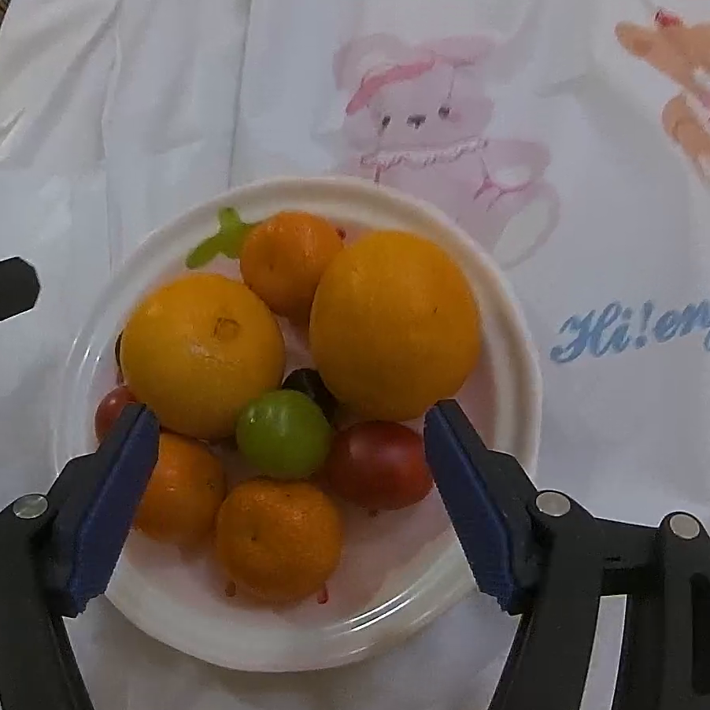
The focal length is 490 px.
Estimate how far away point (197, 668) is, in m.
0.146
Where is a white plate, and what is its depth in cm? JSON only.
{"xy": [404, 569], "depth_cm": 13.8}
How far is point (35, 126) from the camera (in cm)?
30.0
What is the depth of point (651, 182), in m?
0.156
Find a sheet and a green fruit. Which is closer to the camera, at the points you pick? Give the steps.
Sheet: pixel (666, 72), depth ≈ 17.1 cm
Green fruit: pixel (281, 430), depth ≈ 15.0 cm
Comparison: 15.0 < 17.1
Answer: green fruit
